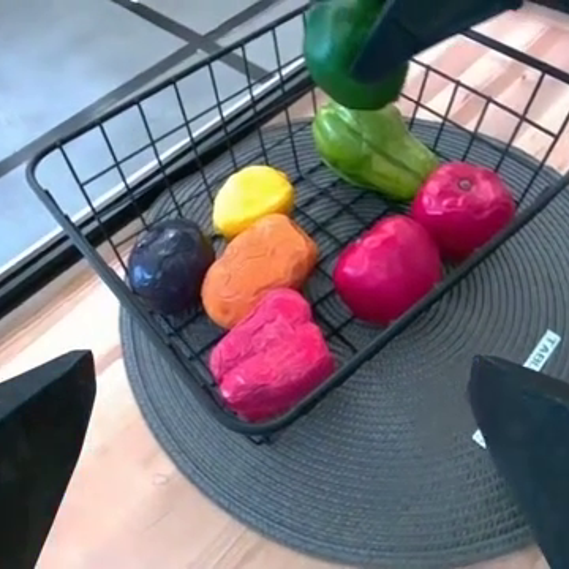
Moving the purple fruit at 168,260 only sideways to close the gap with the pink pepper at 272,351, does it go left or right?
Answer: Right
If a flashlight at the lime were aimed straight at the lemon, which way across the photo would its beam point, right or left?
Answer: Left
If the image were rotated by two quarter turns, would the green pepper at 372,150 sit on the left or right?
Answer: Left
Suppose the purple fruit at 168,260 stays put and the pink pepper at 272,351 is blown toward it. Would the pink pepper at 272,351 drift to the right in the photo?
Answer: No
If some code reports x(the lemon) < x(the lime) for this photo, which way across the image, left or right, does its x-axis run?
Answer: Right
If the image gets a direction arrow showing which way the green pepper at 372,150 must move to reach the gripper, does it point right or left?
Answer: Left
